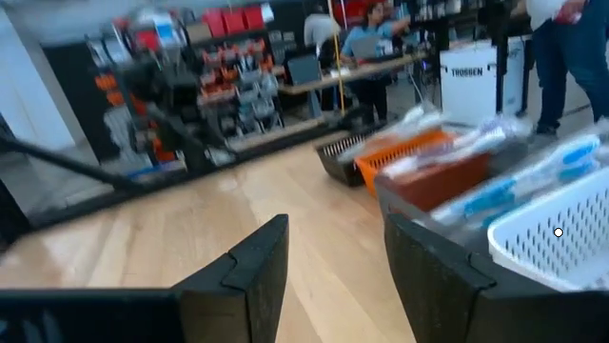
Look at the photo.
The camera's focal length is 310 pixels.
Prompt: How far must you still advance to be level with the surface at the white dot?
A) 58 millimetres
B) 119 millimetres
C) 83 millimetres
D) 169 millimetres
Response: B)

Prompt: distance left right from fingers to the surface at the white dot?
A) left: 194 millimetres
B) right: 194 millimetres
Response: B)

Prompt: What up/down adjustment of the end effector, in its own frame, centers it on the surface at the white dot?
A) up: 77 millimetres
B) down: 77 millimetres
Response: B)

